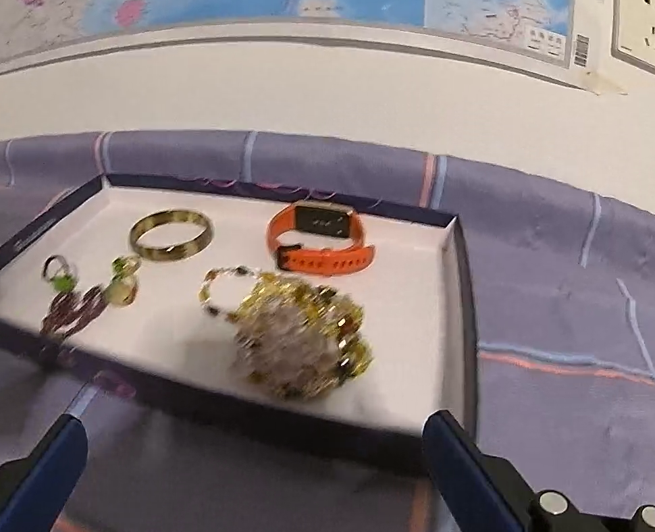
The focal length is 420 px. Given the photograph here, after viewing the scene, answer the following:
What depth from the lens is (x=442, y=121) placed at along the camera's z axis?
0.348 meters

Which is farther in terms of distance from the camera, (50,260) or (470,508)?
(50,260)

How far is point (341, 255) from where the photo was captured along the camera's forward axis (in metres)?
0.257

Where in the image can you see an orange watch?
[320, 248]

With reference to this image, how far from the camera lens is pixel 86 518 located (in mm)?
122

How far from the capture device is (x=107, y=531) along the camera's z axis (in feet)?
0.392

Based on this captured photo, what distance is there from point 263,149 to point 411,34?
0.173 metres

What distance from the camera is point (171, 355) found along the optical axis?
20.1 centimetres

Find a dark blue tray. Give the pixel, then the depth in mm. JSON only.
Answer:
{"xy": [317, 429], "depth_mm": 149}

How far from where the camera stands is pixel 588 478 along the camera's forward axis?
0.153 m

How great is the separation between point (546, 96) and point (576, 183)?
8.8cm

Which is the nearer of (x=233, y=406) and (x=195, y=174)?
(x=233, y=406)

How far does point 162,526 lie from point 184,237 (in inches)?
8.30

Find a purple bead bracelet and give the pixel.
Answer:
(73, 314)

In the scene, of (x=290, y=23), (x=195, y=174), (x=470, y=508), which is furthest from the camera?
(x=195, y=174)

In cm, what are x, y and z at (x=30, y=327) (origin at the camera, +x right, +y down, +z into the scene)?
(-17.9, 3.5, 20.4)

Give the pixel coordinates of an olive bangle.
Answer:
[171, 236]

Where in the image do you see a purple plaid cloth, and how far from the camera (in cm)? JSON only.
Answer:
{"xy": [587, 405], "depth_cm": 19.0}

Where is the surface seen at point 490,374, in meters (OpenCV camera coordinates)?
(0.091, 0.056, 0.209)

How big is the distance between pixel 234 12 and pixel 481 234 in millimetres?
291

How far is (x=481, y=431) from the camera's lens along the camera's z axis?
178 mm

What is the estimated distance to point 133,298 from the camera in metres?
0.233
